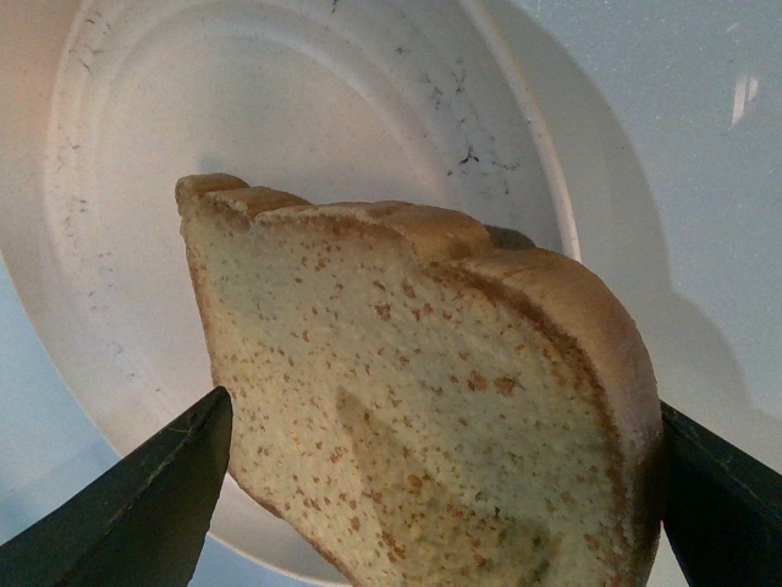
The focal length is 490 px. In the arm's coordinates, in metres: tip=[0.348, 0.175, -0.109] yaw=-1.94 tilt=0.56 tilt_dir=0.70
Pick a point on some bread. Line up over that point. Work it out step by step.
Bread: pixel (416, 368)
Where the gripper would land: (431, 405)
Offset right in the picture ≈ -0.005 m
Offset up in the picture ≈ 0.007 m
Picture right, in the arm's axes = (cos(yaw), sin(yaw)) = (cos(-1.94), sin(-1.94)) = (-0.361, -0.933)
Picture up, in the arm's axes = (-sin(yaw), cos(yaw)) = (0.933, -0.361)
Move = offset right × picture right + offset up × picture up = -0.005 × (-0.361, -0.933) + 0.007 × (0.933, -0.361) = (0.008, 0.002) m
Goal = tip + move = (0.348, 0.175) + (0.008, 0.002) = (0.356, 0.177) m
Distance to move = √(0.008² + 0.002²) = 0.008 m
Lined up to begin with (within 0.02 m)? 0.008 < 0.02, so yes
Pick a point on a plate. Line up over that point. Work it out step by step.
Plate: pixel (307, 122)
Where the gripper would land: (431, 405)
Offset right in the picture ≈ -0.059 m
Offset up in the picture ≈ 0.061 m
Picture right, in the arm's axes = (cos(yaw), sin(yaw)) = (cos(-1.94), sin(-1.94)) = (-0.361, -0.933)
Picture up, in the arm's axes = (-sin(yaw), cos(yaw)) = (0.933, -0.361)
Move = offset right × picture right + offset up × picture up = -0.059 × (-0.361, -0.933) + 0.061 × (0.933, -0.361) = (0.078, 0.033) m
Goal = tip + move = (0.348, 0.175) + (0.078, 0.033) = (0.426, 0.208) m
Distance to move = √(0.078² + 0.033²) = 0.085 m
Lined up to begin with (within 0.02 m)? 0.085 ≥ 0.02, so no
